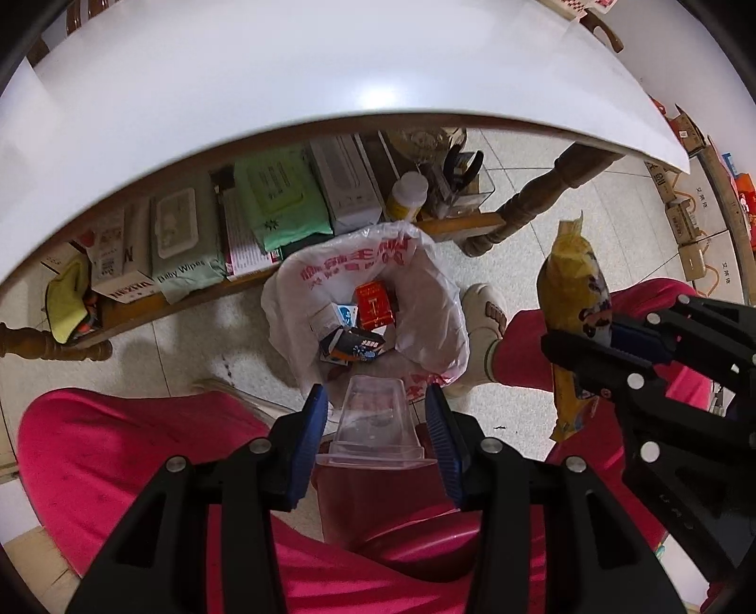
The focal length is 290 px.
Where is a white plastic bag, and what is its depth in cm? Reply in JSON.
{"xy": [324, 274], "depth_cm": 44.3}
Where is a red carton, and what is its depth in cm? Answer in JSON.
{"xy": [373, 308], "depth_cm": 51.7}
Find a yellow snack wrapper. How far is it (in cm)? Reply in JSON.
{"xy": [573, 293], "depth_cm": 8.9}
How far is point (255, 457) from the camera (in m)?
0.070
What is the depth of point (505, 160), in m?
0.721
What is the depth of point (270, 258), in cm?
37.8
